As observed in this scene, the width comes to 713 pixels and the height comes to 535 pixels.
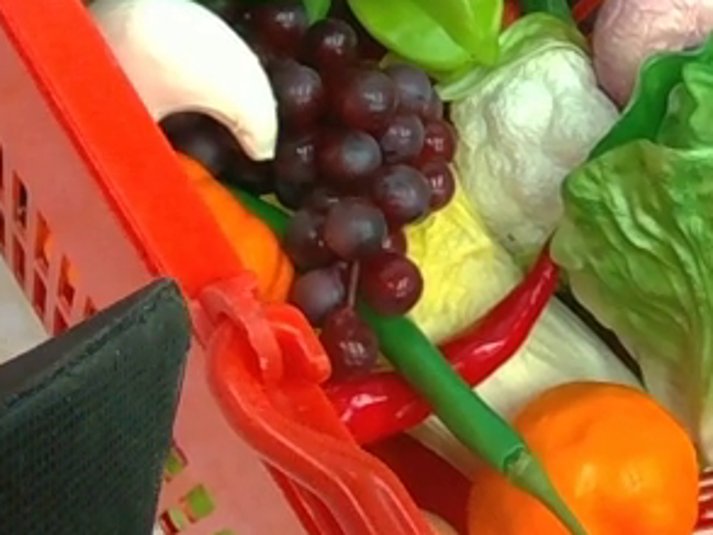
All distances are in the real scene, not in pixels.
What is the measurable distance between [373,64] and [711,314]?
0.500 feet

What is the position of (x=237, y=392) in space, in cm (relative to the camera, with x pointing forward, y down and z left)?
(18.3, 2.0, 1.9)

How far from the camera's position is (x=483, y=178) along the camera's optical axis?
406 mm

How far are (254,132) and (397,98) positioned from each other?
0.058m

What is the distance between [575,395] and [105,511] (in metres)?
0.262

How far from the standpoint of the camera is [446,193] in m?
0.365

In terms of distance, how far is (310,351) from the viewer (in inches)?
7.24

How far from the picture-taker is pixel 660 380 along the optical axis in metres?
0.376

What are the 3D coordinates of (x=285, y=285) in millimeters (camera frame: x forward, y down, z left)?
(342, 5, 21)

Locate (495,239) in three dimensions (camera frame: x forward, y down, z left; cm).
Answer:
(40.7, -1.1, -5.4)

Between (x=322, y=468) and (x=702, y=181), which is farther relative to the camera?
(x=702, y=181)

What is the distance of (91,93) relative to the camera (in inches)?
8.02

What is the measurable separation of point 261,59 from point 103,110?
0.170 meters

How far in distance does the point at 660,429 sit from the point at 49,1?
243mm

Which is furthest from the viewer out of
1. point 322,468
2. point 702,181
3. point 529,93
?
point 529,93

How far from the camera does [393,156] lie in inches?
14.41

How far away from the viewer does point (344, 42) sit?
0.387m

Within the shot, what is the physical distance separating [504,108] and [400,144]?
64mm

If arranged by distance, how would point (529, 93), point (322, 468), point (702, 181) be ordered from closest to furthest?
1. point (322, 468)
2. point (702, 181)
3. point (529, 93)

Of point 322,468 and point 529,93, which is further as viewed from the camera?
point 529,93

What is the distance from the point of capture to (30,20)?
0.206 meters

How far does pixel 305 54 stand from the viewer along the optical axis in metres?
0.388
